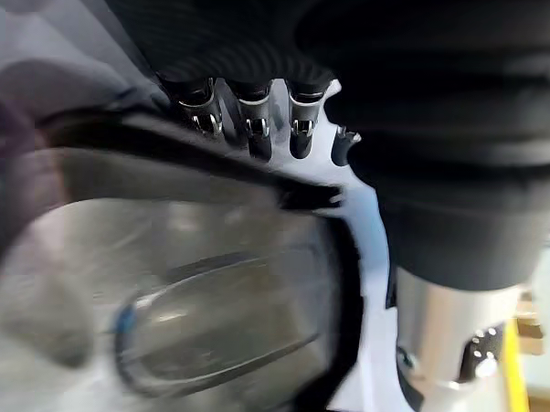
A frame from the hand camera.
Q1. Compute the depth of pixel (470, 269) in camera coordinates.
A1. 2.2 inches

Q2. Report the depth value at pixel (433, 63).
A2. 1.9 inches

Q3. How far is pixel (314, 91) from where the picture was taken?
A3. 4.8 inches

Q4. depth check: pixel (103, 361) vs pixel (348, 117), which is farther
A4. pixel (103, 361)

